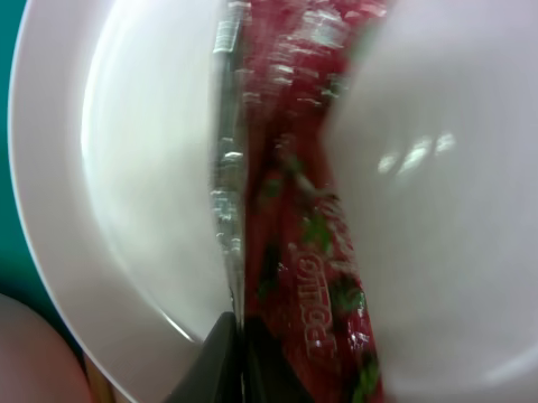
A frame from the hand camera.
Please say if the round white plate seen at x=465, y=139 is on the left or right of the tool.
right
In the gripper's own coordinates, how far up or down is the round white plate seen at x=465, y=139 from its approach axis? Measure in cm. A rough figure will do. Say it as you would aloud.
up: five centimetres
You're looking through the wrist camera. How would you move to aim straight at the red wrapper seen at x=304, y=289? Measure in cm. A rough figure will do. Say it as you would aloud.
right: two centimetres and up: one centimetre
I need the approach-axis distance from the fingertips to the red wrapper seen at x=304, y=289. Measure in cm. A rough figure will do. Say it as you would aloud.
one centimetre
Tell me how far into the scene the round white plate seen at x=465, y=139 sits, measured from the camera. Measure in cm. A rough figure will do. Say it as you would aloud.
ten centimetres
